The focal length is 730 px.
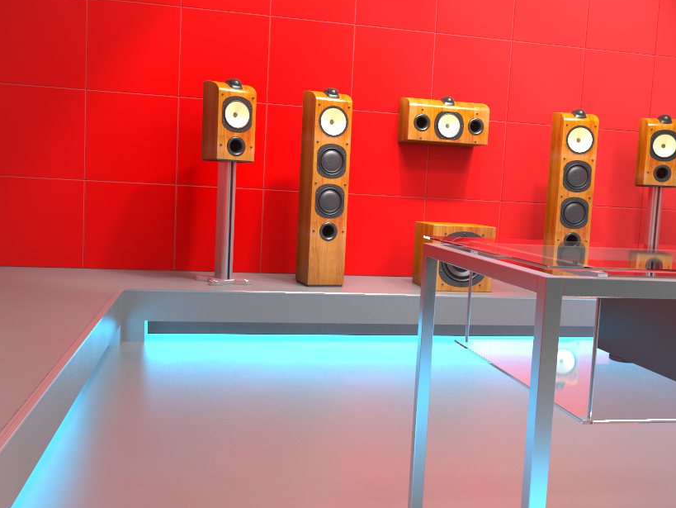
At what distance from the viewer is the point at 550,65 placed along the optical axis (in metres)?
4.59

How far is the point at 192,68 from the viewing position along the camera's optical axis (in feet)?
13.8

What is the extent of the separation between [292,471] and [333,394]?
78 centimetres

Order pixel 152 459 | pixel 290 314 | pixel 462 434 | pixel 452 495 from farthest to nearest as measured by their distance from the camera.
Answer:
pixel 290 314, pixel 462 434, pixel 152 459, pixel 452 495

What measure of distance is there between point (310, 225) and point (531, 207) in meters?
1.61

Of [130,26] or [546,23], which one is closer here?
[130,26]

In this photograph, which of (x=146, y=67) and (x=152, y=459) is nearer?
(x=152, y=459)

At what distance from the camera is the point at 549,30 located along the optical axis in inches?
180

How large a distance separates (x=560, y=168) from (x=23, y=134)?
118 inches

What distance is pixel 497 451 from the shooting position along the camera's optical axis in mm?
2222

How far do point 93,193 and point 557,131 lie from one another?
8.79 ft

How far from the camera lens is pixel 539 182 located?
15.3ft

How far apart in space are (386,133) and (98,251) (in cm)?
182

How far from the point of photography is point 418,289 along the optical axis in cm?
399

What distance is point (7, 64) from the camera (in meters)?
4.05

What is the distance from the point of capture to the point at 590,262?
40.1 inches

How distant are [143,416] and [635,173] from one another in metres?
3.66

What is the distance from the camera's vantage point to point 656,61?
15.5 ft

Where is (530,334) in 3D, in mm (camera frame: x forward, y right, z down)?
(4106, 1091, 459)

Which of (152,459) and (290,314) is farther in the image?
(290,314)

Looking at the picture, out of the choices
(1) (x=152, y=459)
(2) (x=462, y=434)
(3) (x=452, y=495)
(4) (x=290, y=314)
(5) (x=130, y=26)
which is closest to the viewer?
(3) (x=452, y=495)

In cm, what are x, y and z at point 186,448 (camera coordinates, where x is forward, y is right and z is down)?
(215, -44, 57)

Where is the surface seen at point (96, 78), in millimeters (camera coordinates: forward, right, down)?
(4136, -1342, -977)
